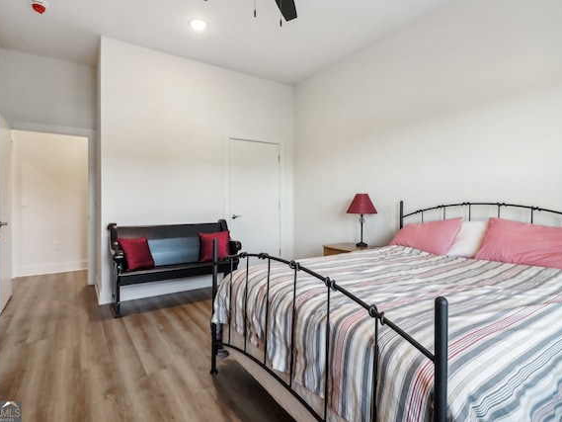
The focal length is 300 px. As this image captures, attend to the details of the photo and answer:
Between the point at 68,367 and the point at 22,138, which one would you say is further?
the point at 22,138

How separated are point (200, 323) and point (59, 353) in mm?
1094

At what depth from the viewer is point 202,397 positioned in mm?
1791

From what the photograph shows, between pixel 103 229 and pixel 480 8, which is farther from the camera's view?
pixel 103 229

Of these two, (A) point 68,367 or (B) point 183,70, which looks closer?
(A) point 68,367

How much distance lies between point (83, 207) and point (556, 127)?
6.02m

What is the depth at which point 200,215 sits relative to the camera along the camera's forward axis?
4029 millimetres

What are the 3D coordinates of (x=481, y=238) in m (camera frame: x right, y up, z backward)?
(1.57, -0.22, -2.41)

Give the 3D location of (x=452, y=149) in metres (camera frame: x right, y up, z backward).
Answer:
(1.58, 0.57, -2.83)

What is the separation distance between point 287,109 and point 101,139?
2.73m

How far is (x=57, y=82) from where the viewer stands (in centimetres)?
381

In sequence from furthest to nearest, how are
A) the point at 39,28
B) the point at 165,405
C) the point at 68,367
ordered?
the point at 39,28 > the point at 68,367 > the point at 165,405

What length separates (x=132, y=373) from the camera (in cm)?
204

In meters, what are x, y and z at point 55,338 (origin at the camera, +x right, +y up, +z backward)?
(-1.90, -1.07, -2.52)

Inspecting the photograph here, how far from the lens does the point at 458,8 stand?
2.75 meters

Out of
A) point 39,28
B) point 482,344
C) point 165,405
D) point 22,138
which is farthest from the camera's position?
point 22,138

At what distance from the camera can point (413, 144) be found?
3.16 metres

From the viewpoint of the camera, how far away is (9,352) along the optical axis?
7.41ft

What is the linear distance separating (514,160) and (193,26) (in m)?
3.21

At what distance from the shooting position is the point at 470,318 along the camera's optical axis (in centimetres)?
113

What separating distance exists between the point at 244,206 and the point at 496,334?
365 cm

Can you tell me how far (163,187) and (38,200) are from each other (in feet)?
8.23

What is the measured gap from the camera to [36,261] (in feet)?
15.3
